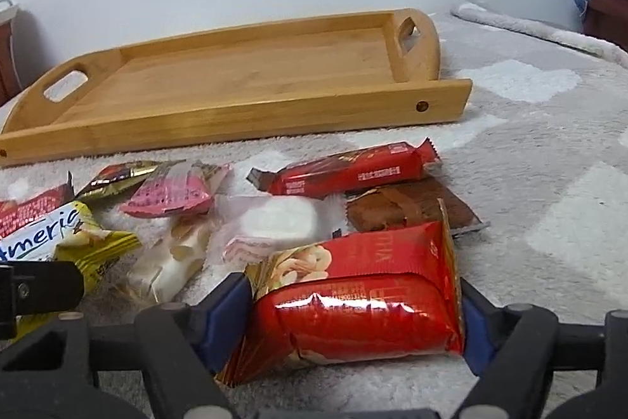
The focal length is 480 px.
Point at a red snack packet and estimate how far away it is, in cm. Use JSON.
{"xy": [361, 169], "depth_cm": 22.3}
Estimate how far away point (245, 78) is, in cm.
38.7
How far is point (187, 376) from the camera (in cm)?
6.7
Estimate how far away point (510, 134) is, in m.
0.277
